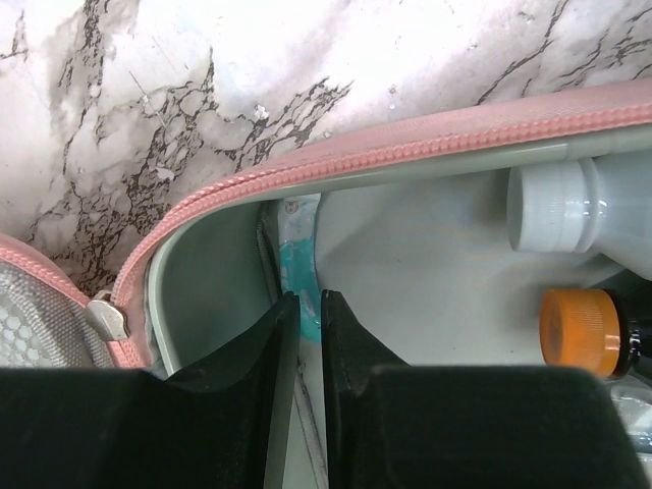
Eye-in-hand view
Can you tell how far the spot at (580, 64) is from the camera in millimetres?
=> About 133 millimetres
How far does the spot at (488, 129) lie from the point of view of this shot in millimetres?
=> About 71 millimetres
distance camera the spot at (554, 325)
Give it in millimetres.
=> About 131 millimetres
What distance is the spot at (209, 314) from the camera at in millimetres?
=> About 127 millimetres
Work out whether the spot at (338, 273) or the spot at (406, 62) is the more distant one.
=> The spot at (338, 273)
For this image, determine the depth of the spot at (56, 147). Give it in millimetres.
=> About 191 millimetres
